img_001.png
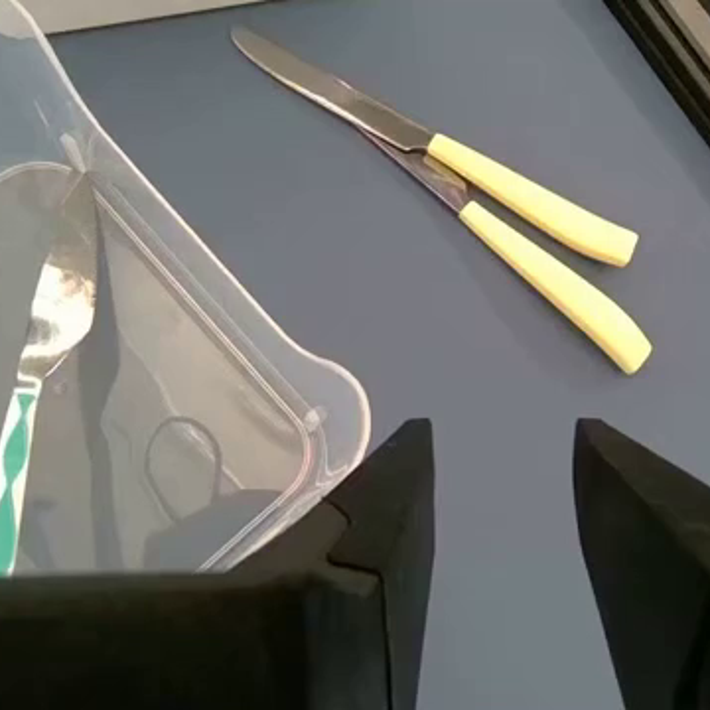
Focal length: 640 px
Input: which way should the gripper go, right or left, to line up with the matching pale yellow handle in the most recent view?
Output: right
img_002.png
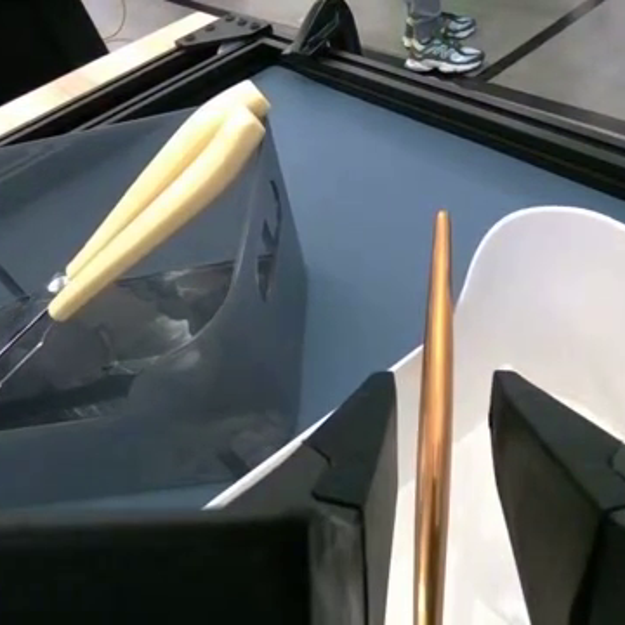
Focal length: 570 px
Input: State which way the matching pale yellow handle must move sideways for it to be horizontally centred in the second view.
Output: right
